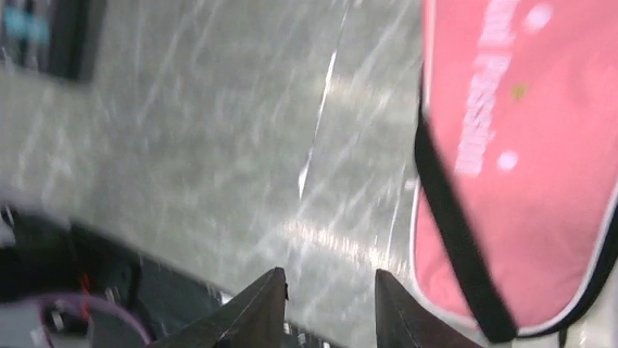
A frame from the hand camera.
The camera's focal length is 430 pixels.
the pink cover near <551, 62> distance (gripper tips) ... 0.176 m
